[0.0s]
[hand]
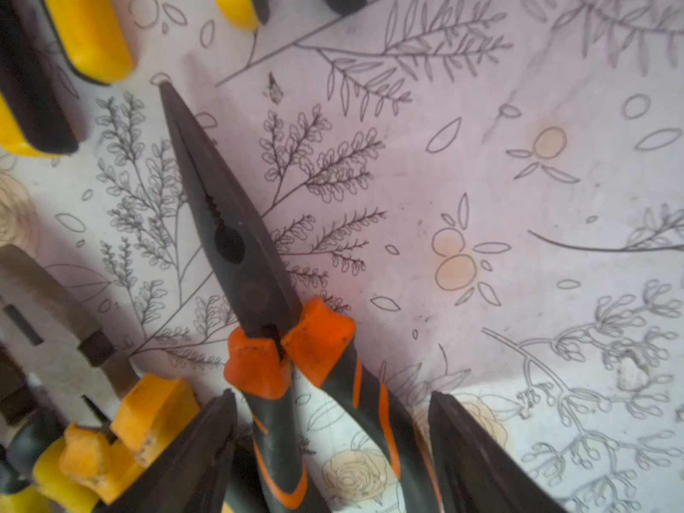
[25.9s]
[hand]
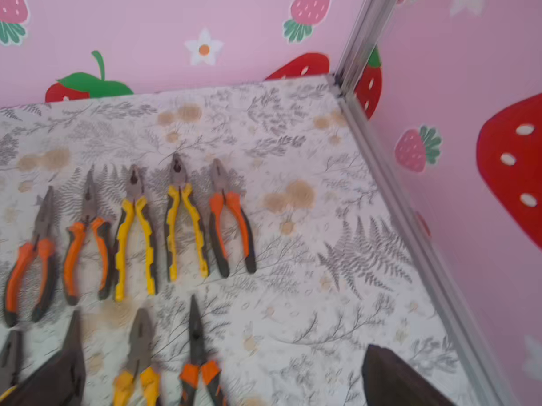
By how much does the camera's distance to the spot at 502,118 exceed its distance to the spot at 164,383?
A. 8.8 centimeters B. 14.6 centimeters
A
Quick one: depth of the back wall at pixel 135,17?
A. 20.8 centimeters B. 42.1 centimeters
B
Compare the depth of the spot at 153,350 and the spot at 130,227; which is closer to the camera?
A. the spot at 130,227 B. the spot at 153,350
B
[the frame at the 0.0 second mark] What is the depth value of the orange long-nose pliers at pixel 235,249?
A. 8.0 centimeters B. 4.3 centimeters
A
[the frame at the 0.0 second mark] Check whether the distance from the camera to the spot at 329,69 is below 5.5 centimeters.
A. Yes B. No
B
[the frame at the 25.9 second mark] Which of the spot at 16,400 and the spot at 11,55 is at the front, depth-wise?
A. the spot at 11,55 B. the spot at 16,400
B
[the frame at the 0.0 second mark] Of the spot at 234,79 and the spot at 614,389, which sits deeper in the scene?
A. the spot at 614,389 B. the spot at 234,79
A
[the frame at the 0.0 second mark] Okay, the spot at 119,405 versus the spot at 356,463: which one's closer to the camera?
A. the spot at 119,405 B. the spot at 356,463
A
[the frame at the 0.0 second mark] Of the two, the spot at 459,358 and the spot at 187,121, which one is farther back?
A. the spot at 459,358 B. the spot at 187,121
A
